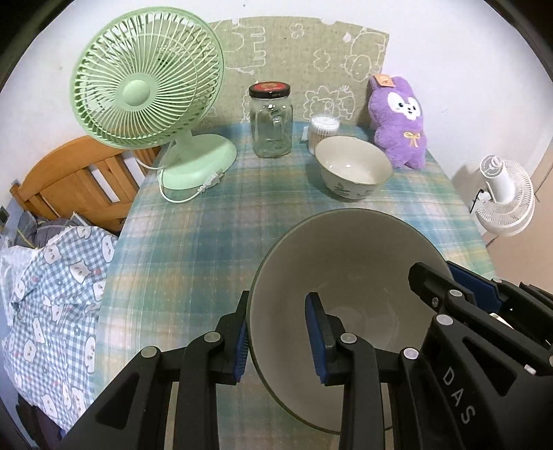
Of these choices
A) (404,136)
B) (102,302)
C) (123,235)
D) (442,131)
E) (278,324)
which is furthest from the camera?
(442,131)

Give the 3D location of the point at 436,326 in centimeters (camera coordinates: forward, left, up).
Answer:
(5.3, -5.3, -2.9)

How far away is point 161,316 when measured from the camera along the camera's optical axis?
0.766 feet

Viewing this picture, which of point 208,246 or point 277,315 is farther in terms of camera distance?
point 208,246

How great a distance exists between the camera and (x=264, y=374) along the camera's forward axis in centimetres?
7.8

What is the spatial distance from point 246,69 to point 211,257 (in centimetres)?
38.7

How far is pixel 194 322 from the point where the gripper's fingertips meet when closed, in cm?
15.8

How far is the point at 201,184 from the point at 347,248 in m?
0.306

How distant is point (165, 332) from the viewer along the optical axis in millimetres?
223

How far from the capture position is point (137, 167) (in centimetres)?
50.1

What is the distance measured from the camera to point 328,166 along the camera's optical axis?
323mm

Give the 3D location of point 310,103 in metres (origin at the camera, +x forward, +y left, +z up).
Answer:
(0.413, -0.074, 0.318)

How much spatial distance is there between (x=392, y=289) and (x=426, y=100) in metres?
0.556

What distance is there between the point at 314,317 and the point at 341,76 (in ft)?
1.606

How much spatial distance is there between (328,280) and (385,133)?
14.89 inches

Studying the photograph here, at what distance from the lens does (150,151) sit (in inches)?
17.11

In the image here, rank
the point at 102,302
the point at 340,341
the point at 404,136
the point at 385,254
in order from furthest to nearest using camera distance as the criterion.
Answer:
the point at 404,136
the point at 102,302
the point at 385,254
the point at 340,341

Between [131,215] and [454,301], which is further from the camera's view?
[131,215]

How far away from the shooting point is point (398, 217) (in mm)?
313

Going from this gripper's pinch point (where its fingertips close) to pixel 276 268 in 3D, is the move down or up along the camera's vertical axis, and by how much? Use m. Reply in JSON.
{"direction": "up", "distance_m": 0.021}

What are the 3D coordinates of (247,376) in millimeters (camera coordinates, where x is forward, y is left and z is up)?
(199, 35, -149)

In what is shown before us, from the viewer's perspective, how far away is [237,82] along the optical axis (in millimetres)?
360

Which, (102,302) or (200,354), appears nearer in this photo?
(200,354)

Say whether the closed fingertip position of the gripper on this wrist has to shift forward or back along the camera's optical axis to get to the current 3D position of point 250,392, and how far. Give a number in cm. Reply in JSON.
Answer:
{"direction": "forward", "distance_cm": 5.9}

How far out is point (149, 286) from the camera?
255mm

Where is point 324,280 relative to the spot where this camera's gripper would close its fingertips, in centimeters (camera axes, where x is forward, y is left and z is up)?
(0.5, -3.0, 0.9)
